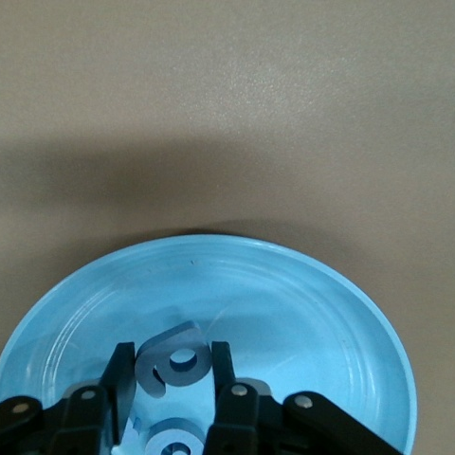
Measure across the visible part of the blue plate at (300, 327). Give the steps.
Physical size ≈ 16.2 cm
Edge pixels: (29, 311), (404, 354)
Apparent size = √((404 − 29)² + (354 − 311)²) = 377 px
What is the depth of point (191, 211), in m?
0.168
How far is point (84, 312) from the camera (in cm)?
17.3
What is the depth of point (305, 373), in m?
0.185
